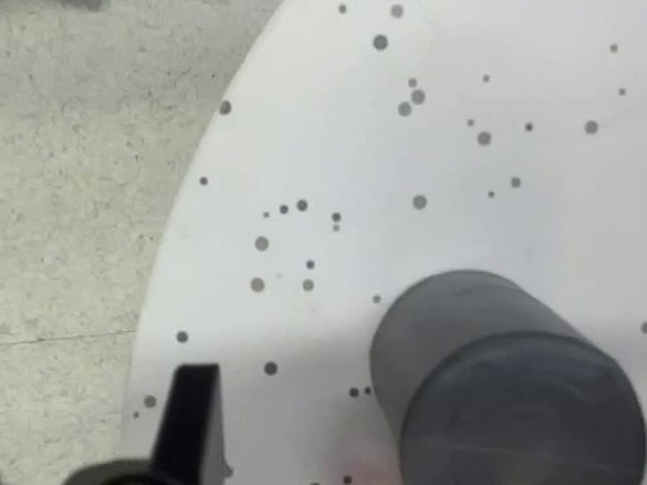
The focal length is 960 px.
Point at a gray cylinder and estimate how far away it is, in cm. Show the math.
Position in the image: (513, 412)
Edges: (399, 447), (626, 377)
Size in the image = sqrt((626 - 399)^2 + (447 - 377)^2) = 238 px
True size: about 3.8 cm
Depth = focal length * true size / size in the image = 960 * 3.8 / 238 = 15.3 cm
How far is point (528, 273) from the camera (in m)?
0.215
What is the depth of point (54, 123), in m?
0.752
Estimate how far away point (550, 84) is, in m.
0.209
